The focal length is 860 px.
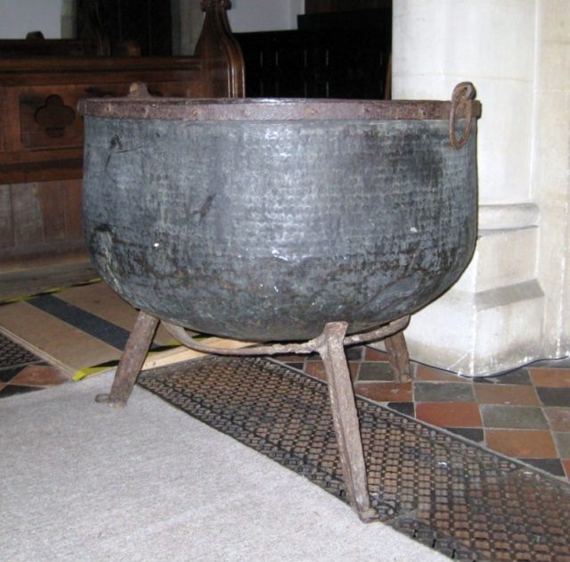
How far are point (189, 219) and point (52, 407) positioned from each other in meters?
0.74

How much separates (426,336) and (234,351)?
2.42ft

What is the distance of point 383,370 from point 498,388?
0.29 m

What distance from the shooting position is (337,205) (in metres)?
1.37

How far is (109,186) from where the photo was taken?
1.54 meters

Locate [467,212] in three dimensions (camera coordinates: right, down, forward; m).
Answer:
(0.34, -0.13, 1.59)

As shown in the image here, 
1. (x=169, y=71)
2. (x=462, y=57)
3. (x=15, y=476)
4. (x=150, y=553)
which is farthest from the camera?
(x=169, y=71)

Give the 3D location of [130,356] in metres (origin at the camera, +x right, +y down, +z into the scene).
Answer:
(-0.34, 0.16, 1.85)

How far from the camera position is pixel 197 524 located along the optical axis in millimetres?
1415

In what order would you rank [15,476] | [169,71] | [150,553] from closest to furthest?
[150,553], [15,476], [169,71]

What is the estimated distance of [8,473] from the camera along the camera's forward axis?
5.24 ft

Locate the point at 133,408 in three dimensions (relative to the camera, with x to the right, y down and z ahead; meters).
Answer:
(-0.34, 0.28, 1.91)

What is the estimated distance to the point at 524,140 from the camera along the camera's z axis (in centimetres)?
213

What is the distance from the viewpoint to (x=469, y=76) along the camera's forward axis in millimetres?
2021

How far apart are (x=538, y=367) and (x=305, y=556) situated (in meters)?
1.10

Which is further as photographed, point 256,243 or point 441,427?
point 441,427

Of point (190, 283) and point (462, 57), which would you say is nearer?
point (190, 283)

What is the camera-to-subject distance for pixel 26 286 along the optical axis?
3.04m

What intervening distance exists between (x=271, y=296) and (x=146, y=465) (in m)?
0.46

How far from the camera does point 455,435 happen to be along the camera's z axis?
177 centimetres

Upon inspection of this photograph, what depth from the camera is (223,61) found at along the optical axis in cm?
336

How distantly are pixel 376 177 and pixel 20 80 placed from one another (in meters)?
2.04

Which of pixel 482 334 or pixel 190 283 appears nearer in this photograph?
pixel 190 283
